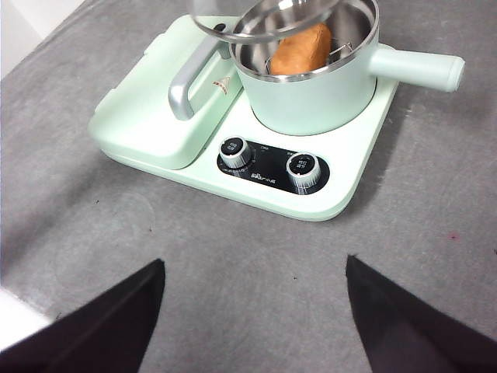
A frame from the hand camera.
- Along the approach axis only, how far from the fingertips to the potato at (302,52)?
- 28 cm.
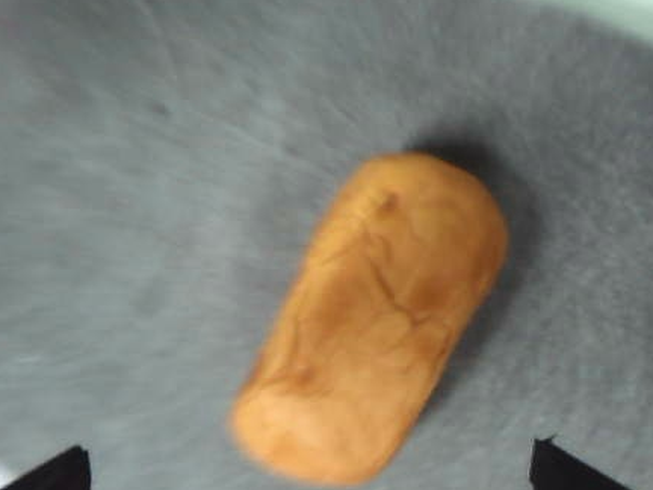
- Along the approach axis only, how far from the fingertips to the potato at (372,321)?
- 4 cm.
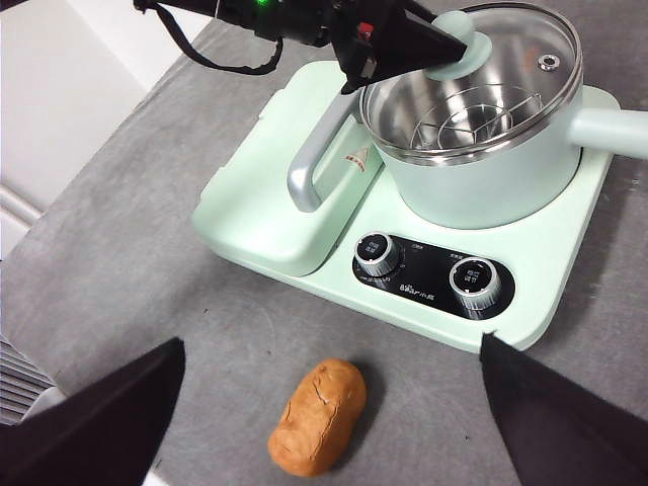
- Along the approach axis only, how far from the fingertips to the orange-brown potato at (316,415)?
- 17 cm.
